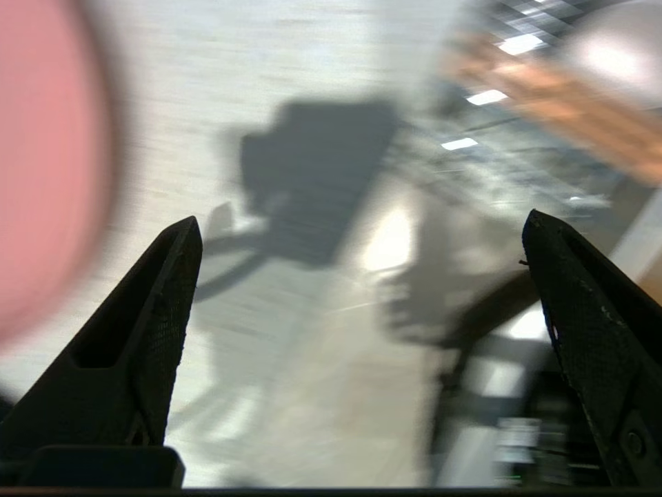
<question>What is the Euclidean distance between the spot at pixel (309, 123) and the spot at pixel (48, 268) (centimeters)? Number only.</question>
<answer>13.4</answer>
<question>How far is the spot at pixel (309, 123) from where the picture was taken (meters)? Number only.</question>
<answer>0.170</answer>
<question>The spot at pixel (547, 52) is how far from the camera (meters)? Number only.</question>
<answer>0.151</answer>
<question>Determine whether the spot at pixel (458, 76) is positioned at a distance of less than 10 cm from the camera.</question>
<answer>Nope.</answer>
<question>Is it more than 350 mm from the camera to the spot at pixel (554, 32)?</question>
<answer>Nope.</answer>
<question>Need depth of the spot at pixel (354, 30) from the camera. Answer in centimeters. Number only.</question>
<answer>16.0</answer>
